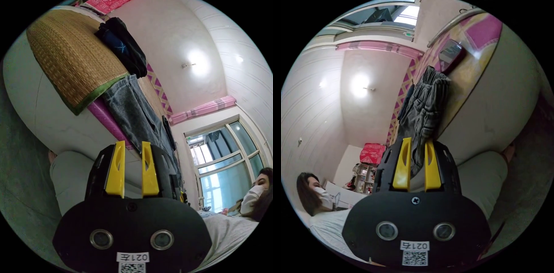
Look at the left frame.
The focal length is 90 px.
Q1. In this picture, how far from the camera is point [191, 116]? Measure in m. Reply in plain English.
A1. Depth: 2.50 meters.

Q2. Taking depth into account, what's the distance between point [192, 92] and point [195, 129]? Measure in m. Reply in plain English.
A2. Around 1.18 meters, point to point.

Q3. So how far away from us is point [191, 117] in this picture? Measure in m. Reply in plain English.
A3. 2.54 meters or so.

